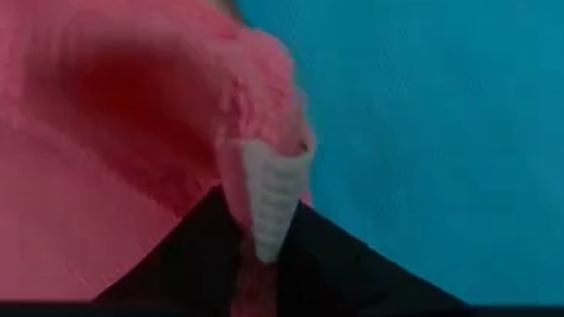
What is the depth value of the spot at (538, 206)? 0.140 metres
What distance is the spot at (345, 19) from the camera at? 0.138 metres
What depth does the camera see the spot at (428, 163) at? 0.135 metres
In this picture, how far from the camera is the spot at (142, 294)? 0.060 metres
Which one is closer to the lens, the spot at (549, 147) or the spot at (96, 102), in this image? the spot at (96, 102)
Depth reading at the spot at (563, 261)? 0.137 metres
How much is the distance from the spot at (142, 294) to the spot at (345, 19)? 0.102 metres
